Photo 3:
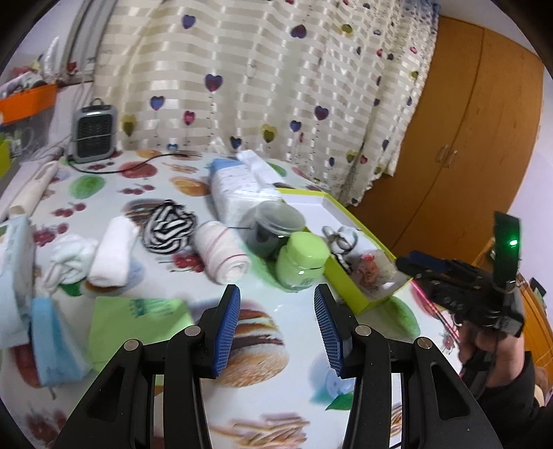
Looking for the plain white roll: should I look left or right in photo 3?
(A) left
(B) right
A
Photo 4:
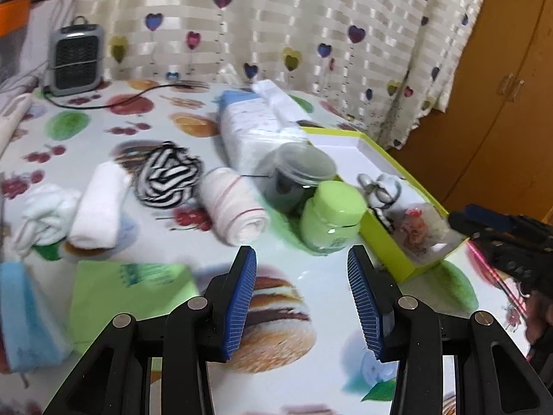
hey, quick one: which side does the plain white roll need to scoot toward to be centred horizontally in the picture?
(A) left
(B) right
B
